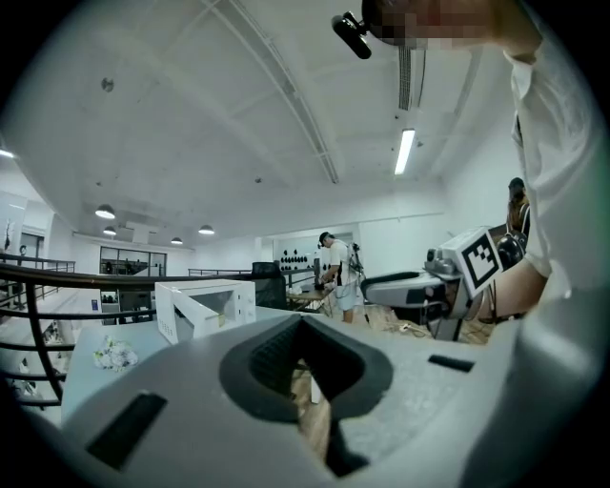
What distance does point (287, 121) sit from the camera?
2.083 m

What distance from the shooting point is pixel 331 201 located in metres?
3.928

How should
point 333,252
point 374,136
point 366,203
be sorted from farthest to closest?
point 366,203, point 374,136, point 333,252

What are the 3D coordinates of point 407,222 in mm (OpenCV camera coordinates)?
(2643, -549, 3224)

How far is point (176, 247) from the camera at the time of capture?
4565 millimetres

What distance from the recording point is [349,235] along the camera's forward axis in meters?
4.169

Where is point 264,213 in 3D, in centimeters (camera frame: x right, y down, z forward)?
(-133.4, -102.1, 459.5)

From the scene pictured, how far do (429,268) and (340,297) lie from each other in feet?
5.672

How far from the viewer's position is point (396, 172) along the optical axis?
246.7 cm

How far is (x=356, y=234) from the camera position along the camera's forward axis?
3.841 m

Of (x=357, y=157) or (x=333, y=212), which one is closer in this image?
(x=357, y=157)

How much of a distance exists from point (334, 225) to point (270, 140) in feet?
8.485

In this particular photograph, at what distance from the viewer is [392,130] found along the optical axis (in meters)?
2.041

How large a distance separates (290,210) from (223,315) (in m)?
3.901

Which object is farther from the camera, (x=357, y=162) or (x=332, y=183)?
(x=332, y=183)

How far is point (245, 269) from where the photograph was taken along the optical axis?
4.952 m

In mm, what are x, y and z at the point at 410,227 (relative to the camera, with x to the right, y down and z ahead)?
(2705, -424, 3192)

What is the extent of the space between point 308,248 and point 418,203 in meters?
3.668

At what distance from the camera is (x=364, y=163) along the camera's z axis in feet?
10.302

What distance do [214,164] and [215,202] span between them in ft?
6.147

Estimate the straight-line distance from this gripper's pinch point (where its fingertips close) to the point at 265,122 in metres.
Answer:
3.039

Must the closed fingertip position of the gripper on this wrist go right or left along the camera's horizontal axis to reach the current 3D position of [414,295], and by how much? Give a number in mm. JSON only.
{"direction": "right", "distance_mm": 120}

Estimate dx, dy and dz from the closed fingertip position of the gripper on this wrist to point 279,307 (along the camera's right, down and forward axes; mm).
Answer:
(-261, 590, 1257)

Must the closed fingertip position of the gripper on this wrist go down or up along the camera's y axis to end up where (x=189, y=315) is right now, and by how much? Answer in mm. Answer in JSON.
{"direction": "down", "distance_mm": 111}

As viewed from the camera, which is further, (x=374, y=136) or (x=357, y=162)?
(x=357, y=162)

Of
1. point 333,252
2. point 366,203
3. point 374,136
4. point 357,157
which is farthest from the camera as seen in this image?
point 366,203

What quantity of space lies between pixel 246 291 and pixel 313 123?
253.1 cm
